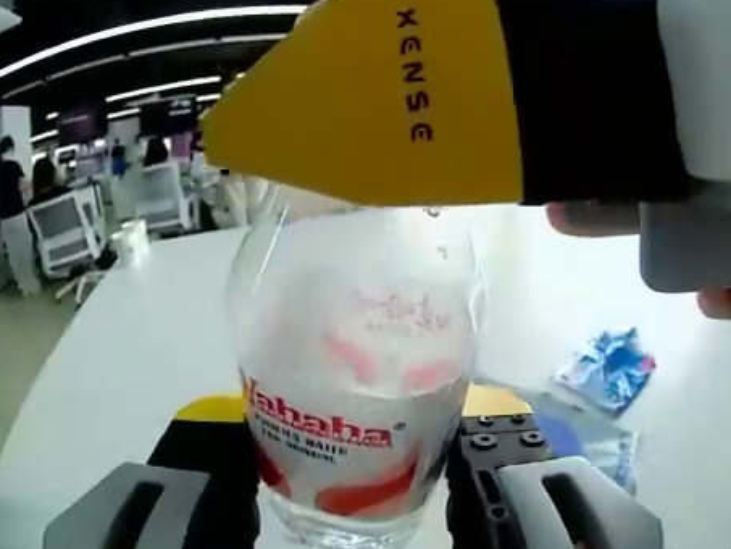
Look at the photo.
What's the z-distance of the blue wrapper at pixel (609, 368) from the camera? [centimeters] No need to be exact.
32

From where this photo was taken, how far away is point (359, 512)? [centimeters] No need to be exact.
8

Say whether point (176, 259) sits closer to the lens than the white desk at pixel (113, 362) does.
nope

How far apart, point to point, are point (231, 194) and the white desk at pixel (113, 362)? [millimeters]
2371

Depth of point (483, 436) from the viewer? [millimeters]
80

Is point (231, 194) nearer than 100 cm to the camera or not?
nope

